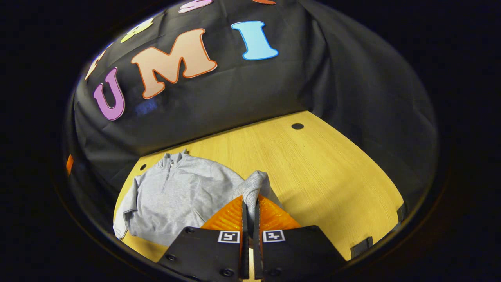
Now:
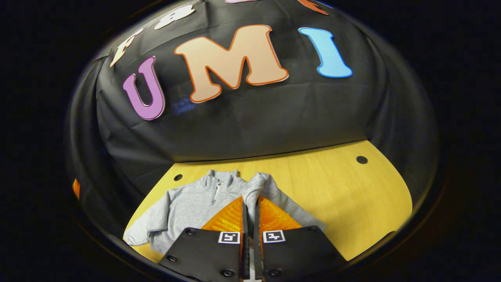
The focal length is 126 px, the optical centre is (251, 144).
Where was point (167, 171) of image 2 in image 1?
[135, 165]
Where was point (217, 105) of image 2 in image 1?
[164, 98]
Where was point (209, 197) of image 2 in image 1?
[165, 175]
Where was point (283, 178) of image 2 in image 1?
[222, 149]
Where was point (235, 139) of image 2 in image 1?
[180, 124]
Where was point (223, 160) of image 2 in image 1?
[176, 145]
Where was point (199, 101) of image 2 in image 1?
[148, 97]
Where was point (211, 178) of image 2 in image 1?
[166, 159]
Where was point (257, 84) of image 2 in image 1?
[191, 76]
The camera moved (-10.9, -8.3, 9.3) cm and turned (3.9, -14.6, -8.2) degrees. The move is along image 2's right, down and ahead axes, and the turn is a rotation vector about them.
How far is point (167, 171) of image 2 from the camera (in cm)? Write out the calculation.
Same point in image 1: (135, 165)
Lens distortion: too large to triangulate
Estimated depth ≈ 61.5 cm
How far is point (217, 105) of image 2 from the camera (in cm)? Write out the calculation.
Same point in image 1: (164, 98)
Lens distortion: too large to triangulate
Estimated depth ≈ 43.3 cm
